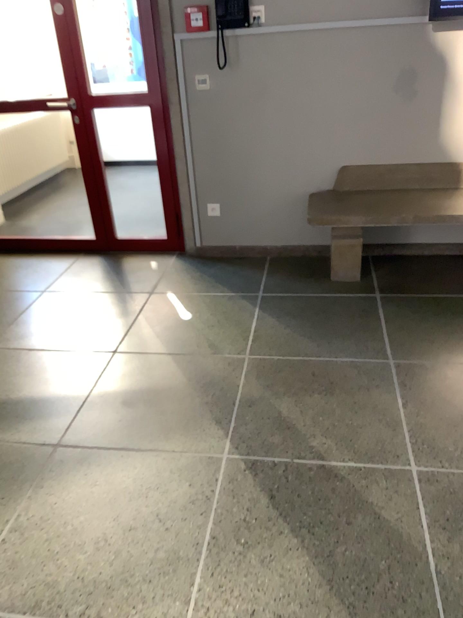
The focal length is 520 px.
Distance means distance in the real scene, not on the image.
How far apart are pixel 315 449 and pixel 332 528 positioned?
14.3 inches

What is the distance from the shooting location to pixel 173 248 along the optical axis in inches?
150

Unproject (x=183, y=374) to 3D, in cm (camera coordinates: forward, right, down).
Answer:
(249, -24, 32)

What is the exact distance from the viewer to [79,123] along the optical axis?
11.6ft

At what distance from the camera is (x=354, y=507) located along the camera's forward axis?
175 cm

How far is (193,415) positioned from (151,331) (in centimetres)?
76

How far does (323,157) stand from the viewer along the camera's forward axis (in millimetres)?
3330

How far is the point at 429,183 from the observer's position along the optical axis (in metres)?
3.26

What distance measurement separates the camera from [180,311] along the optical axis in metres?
3.02

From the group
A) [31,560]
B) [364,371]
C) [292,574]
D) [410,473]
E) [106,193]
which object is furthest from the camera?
[106,193]

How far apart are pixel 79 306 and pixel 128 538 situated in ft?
5.72

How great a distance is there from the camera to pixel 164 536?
1692 millimetres

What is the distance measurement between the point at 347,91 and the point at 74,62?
68.7 inches

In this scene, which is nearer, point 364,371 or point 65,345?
point 364,371

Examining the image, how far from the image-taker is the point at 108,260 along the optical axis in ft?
12.5

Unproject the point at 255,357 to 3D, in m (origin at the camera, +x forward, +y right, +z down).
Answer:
(2.56, 0.11, 0.25)

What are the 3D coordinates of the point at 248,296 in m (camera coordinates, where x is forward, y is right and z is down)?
(3.13, 0.10, -0.06)

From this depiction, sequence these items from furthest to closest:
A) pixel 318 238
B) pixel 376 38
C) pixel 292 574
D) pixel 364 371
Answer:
pixel 318 238 → pixel 376 38 → pixel 364 371 → pixel 292 574

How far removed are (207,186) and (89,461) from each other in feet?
6.99

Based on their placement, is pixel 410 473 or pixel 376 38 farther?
pixel 376 38

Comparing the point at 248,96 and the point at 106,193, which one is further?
the point at 106,193

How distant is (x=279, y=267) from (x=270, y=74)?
1.20 meters

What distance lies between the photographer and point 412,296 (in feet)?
9.87
